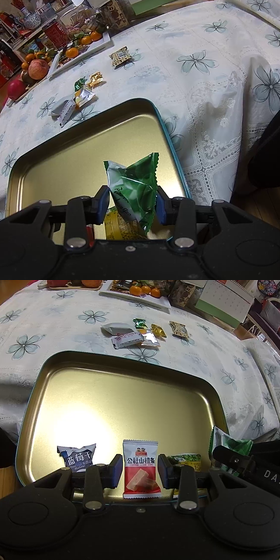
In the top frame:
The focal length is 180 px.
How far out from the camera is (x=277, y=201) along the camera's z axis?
398 mm

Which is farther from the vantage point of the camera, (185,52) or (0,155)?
(0,155)

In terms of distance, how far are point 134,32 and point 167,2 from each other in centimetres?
18.3

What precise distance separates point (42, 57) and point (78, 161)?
0.605 metres

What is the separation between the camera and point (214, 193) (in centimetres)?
23.0

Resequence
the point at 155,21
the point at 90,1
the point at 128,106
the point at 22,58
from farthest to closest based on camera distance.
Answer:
the point at 22,58 → the point at 155,21 → the point at 90,1 → the point at 128,106

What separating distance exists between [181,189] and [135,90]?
21.2 cm

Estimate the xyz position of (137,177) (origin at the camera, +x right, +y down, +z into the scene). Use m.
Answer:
(-0.002, 0.026, 0.129)

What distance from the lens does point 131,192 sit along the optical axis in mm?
123

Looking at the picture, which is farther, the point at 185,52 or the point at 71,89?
the point at 71,89

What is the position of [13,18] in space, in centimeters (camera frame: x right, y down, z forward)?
(-191.5, -190.1, 185.9)

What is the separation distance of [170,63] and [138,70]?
2.87 inches

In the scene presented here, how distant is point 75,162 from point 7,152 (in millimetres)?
297

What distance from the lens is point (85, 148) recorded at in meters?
0.298

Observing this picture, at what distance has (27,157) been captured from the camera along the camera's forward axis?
0.314 meters

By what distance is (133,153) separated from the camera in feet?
0.848

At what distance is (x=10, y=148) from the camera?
0.427 m

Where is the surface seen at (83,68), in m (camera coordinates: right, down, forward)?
(-0.165, -0.213, 0.496)

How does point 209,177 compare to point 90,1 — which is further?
point 90,1

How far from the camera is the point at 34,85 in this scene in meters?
0.576

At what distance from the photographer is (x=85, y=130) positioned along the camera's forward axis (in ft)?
0.990

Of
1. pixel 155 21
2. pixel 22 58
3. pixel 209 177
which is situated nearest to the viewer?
pixel 209 177

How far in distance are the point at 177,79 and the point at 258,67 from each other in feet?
0.477
